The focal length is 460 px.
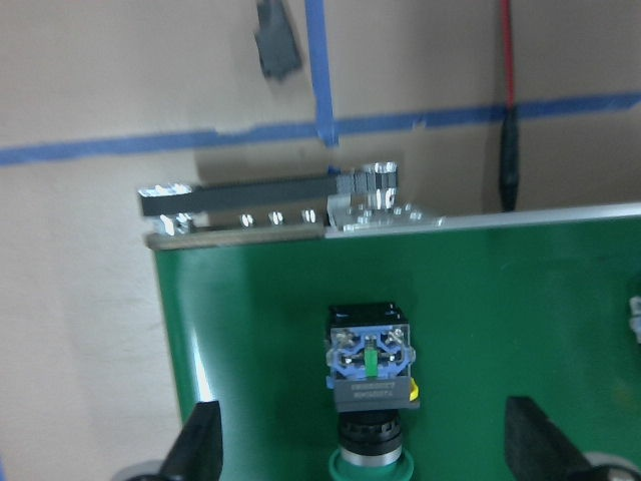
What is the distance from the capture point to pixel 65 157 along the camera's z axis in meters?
0.27

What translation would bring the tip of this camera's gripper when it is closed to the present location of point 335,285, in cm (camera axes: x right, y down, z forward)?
(-0.7, -3.8, 5.1)

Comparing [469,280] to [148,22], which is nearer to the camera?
[469,280]

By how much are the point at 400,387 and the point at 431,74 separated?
17.1 centimetres

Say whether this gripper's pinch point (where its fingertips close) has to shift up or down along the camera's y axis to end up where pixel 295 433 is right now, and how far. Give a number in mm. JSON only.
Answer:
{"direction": "down", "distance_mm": 35}

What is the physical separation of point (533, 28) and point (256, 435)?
0.26 m

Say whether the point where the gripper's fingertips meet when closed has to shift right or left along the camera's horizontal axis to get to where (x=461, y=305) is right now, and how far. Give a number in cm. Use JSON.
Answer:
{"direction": "right", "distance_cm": 5.1}

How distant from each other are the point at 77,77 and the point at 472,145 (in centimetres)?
22.6

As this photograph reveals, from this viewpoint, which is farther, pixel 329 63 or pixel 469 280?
pixel 329 63

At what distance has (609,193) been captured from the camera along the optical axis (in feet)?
0.93

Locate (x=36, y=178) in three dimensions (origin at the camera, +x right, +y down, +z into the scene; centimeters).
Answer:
(-16.6, -3.7, 26.8)

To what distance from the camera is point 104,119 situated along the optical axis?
0.26 m

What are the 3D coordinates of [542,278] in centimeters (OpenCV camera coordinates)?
(10.1, 1.6, 21.3)

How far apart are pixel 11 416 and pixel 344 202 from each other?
262 millimetres

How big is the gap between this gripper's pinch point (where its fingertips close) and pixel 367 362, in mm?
44

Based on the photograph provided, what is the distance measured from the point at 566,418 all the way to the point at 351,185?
15.7cm

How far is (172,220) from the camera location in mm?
206

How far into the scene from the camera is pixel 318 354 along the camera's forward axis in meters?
0.22

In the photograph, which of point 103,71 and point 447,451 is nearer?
point 447,451

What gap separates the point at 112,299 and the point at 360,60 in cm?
20.5

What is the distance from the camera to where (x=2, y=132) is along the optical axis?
26.2 cm

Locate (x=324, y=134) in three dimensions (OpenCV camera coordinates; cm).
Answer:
(0.0, -6.2, 26.8)

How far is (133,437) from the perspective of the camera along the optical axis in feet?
1.01

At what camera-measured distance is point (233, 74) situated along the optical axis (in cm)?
25.9

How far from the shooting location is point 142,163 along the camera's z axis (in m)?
0.27
